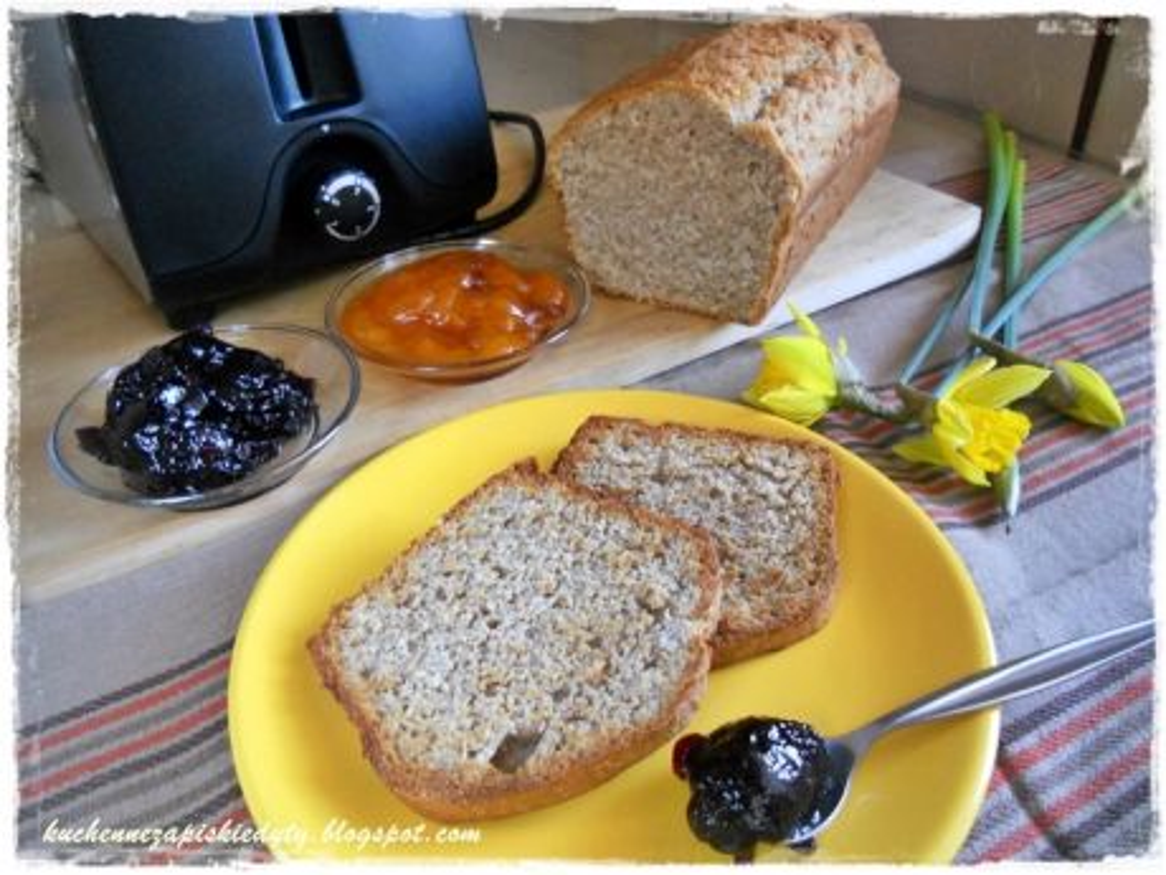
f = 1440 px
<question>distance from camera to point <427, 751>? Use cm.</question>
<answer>It's about 37.9cm away.</answer>
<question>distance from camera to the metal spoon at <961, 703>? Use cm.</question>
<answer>It's about 37.1cm away.</answer>
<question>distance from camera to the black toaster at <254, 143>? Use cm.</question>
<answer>It's about 50.7cm away.</answer>
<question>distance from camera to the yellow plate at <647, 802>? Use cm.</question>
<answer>It's about 37.4cm away.</answer>
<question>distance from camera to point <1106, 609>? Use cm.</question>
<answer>It's about 42.0cm away.</answer>
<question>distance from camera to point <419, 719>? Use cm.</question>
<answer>It's about 38.7cm away.</answer>
